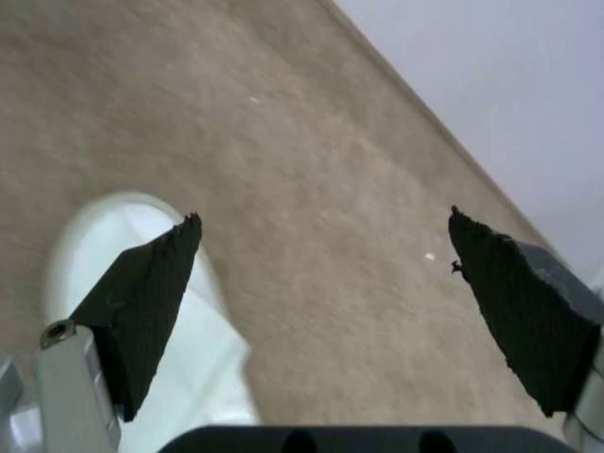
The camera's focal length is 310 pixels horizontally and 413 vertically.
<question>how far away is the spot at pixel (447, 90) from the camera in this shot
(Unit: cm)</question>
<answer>54 centimeters.</answer>
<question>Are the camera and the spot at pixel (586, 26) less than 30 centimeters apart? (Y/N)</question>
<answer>N.</answer>
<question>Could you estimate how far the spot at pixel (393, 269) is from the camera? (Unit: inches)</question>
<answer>18 inches.</answer>
